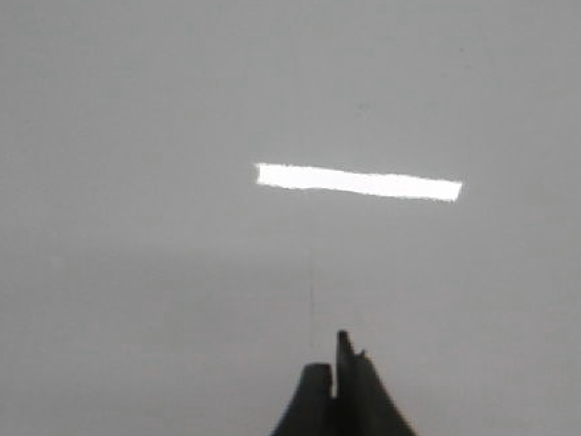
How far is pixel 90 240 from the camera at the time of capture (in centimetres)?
31.8

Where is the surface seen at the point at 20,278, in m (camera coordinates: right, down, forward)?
(-0.128, 0.029, 0.320)

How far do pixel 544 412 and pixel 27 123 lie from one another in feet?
0.931

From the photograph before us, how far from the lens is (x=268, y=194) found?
315mm

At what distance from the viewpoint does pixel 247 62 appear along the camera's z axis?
316 millimetres

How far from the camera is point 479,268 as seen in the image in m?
0.313

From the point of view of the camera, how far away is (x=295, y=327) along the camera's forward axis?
12.35 inches

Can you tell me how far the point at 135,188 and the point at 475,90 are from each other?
0.170 m

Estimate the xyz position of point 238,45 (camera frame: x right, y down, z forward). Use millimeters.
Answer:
(-25, -82, 316)

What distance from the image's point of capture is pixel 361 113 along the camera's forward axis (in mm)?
316

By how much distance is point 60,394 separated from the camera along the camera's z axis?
32.0 cm

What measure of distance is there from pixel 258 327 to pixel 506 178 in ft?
0.462

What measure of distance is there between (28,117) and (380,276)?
18.3 cm

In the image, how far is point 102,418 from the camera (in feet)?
1.045

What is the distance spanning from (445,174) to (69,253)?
0.184 m

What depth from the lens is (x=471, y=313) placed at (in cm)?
31.3

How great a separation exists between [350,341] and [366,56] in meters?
0.138

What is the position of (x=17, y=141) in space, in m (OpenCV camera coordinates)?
(-0.128, -0.036, 0.319)
